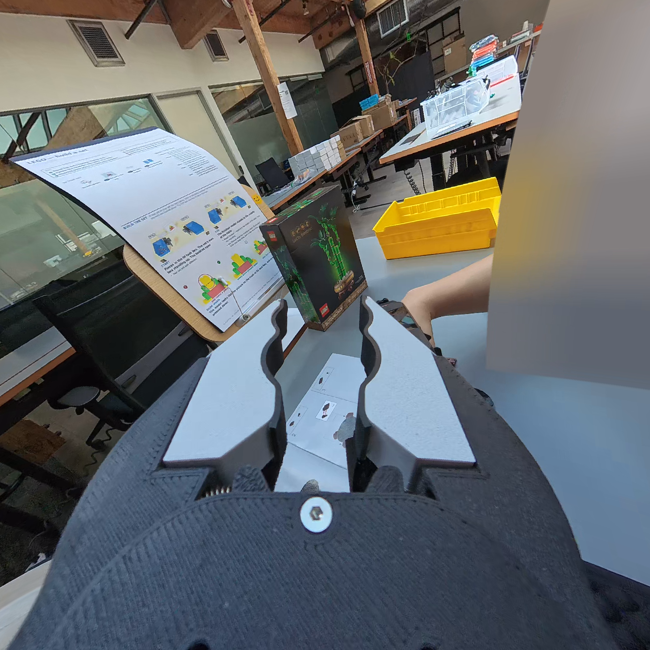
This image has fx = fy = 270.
depth of the point at (118, 344)
Answer in centimetres. A rough figure will do.
109

Which of the point at (22, 440) and the point at (187, 388) is at the front, depth-wise?
point at (187, 388)

How far back is the point at (336, 261) relative to the point at (269, 589), as seen by the camera, in centimetres? A rough figure will do.
58

What's the depth to the point at (281, 233), in centimetres? A rough figure will do.
50

How far off is the point at (22, 440) from the point at (269, 589), in centimetres? A rough figure will do.
289

